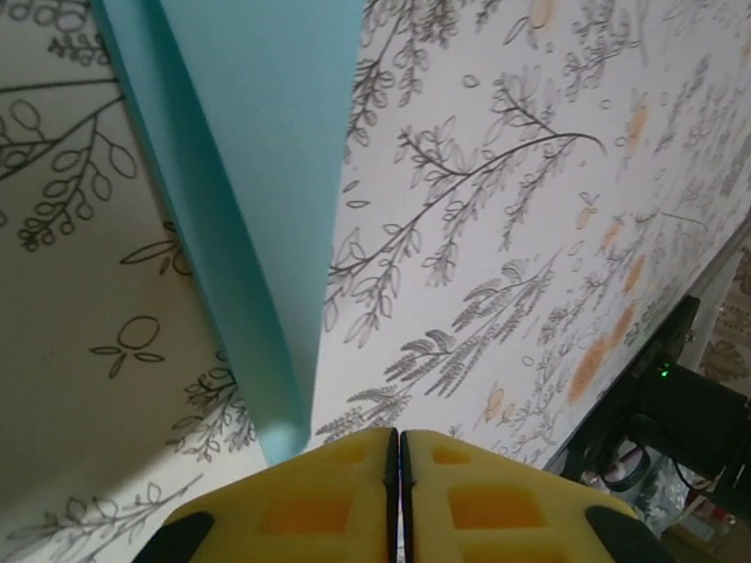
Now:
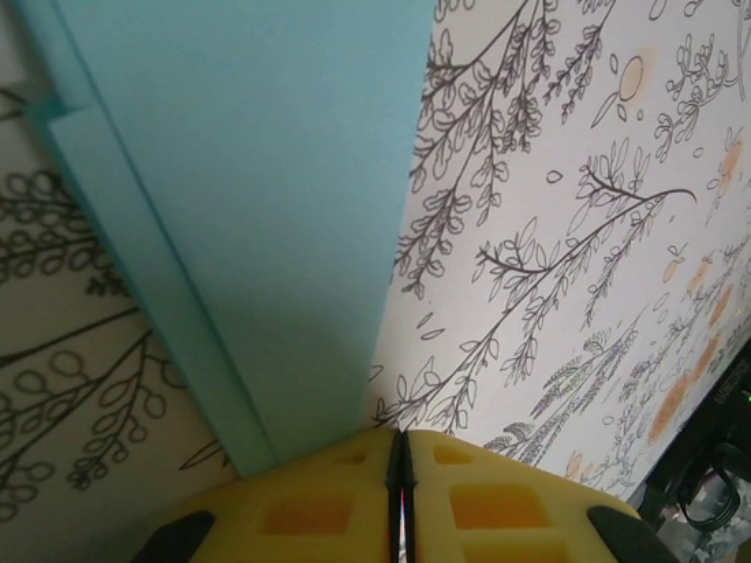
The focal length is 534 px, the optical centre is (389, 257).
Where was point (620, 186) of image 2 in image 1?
[533, 113]
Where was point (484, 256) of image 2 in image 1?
[405, 139]
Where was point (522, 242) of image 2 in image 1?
[441, 138]
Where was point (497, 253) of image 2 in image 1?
[418, 141]
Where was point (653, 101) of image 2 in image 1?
[561, 38]
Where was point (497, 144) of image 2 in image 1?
[418, 31]
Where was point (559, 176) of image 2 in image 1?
[475, 83]
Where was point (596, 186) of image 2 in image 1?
[509, 105]
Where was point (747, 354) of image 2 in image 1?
[661, 335]
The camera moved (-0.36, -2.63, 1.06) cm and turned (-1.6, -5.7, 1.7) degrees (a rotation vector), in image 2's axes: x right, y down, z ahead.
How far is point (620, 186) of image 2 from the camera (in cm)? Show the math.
Same point in image 1: (533, 113)
Lens distortion: small
With the camera's turn undone = (533, 113) rotated by (1.6, 5.7, -1.7) degrees = (588, 87)
Disparity in y = 87 − 186 = -99 px
Pixels from centre = 87 − 257 = -170 px
Depth = (focal length × move down − pixels from centre × move ahead) / disparity = (534 × (-2.63) − (-170) × 1.06) / (-99) = (-1404.42 − (-180.2)) / (-99) = -1224.22 / (-99) = 12.4 cm
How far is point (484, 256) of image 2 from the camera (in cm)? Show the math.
Same point in image 1: (405, 139)
Lens distortion: small
With the camera's turn undone = (405, 139) rotated by (1.6, 5.7, -1.7) degrees = (455, 121)
Disparity in y = 121 − 256 = -135 px
Pixels from centre = 121 − 257 = -136 px
Depth = (focal length × move down − pixels from centre × move ahead) / disparity = (534 × (-2.63) − (-136) × 1.06) / (-135) = (-1404.42 − (-144.16)) / (-135) = -1260.26 / (-135) = 9.3 cm
